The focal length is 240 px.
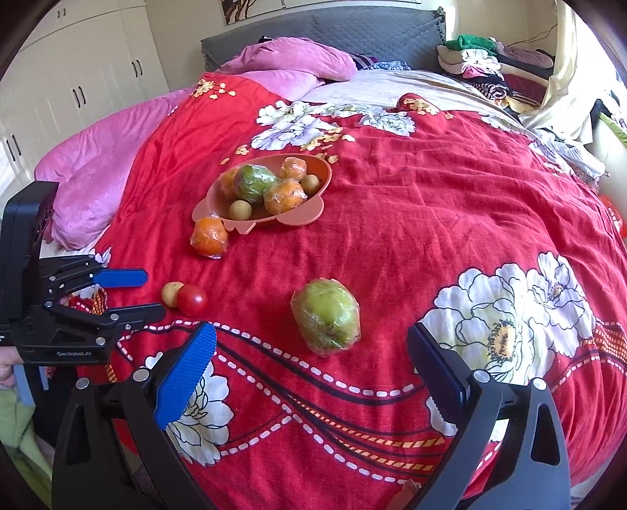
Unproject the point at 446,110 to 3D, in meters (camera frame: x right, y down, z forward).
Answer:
(0.341, -0.370, 0.445)

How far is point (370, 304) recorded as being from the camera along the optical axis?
0.162 m

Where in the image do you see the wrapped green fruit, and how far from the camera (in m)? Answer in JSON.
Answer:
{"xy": [325, 315], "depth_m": 0.134}

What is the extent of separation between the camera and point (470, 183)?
0.214 meters

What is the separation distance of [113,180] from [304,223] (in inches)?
15.82

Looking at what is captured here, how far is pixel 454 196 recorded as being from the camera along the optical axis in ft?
0.721

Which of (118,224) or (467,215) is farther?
(118,224)

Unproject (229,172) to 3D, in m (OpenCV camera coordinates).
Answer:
(-0.102, -0.108, 0.276)

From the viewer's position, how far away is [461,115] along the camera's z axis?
40.7cm

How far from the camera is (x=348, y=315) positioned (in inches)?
5.33

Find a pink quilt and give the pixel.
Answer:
(98,173)

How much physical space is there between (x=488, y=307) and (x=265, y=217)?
220 millimetres

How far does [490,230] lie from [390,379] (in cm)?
15.5

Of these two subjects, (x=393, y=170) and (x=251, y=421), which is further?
(x=393, y=170)

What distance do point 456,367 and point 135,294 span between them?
0.901 feet

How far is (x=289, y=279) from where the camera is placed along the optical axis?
19.2 centimetres

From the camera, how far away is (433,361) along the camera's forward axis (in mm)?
80

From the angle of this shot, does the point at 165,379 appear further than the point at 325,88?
No

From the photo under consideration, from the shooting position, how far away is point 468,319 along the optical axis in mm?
130
